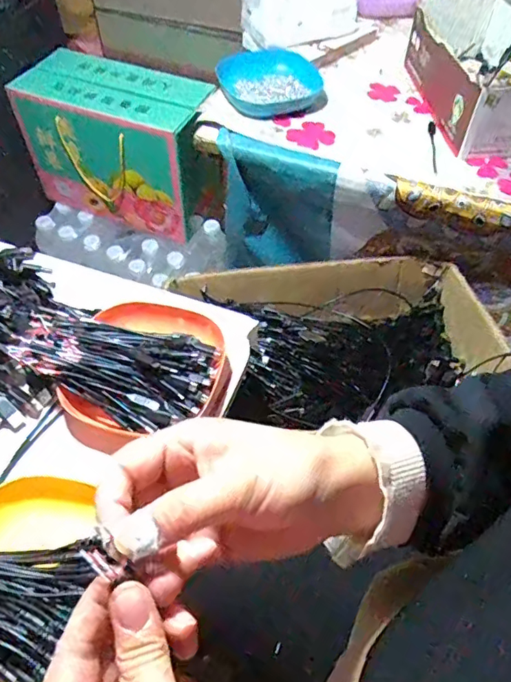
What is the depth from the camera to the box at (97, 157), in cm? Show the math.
Opposite edges: (13, 111), (207, 161)
True size across the line of sight ~ 37.7 cm
Size in the image = sqrt((207 - 13)**2 + (161 - 111)**2) = 200 px
Focal length ~ 520 px
Depth = focal length * true size / size in the image = 520 * 37.7 / 200 = 98.0 cm
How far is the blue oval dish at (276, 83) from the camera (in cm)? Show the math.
Opposite edges: (219, 88), (321, 74)
True size across the line of sight ~ 14.5 cm
Size in the image = sqrt((321 - 219)**2 + (88 - 74)**2) = 103 px
Depth = focal length * true size / size in the image = 520 * 14.5 / 103 = 73.2 cm
